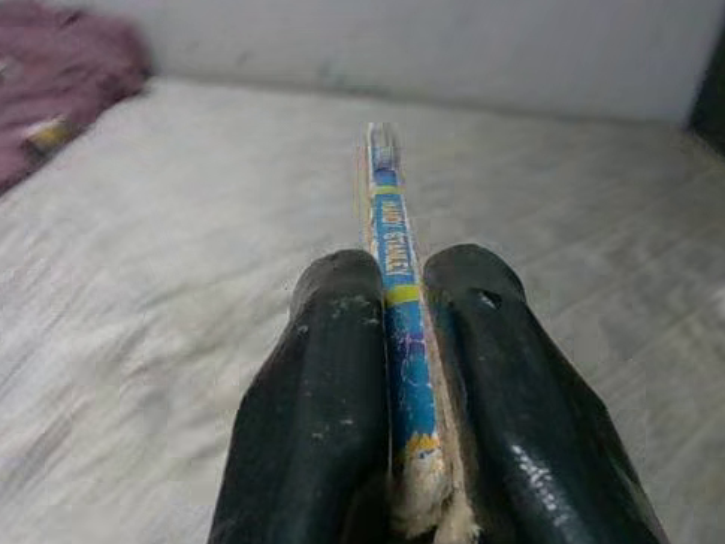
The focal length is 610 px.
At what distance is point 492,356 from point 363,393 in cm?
1.5

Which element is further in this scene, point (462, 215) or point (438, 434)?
point (462, 215)

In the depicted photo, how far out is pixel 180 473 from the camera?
51.3 centimetres

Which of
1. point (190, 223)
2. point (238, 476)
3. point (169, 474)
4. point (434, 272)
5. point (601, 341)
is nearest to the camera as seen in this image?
point (238, 476)

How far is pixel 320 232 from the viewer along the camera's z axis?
850 millimetres

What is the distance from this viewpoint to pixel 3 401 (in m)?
0.563

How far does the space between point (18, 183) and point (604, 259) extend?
2.850ft

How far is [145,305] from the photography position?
0.691 m

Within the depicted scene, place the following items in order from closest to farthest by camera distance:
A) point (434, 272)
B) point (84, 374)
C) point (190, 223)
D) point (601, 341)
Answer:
point (434, 272), point (84, 374), point (601, 341), point (190, 223)

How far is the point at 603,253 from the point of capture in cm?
86.7

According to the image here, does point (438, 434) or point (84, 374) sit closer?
point (438, 434)

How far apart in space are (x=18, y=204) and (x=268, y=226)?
1.177 ft

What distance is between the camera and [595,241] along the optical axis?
0.894 meters

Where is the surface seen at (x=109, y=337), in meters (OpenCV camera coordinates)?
(-0.267, 0.068, 0.644)

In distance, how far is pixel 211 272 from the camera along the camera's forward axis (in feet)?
2.469

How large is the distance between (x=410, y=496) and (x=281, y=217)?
827 mm

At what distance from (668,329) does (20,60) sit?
1233mm

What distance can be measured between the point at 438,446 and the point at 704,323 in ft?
2.637

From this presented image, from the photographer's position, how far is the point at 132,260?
0.762 meters

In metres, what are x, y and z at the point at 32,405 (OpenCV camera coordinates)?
(-0.302, 0.122, 0.560)

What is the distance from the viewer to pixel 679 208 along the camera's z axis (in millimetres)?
1015

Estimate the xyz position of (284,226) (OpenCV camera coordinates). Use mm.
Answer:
(-110, -64, 858)
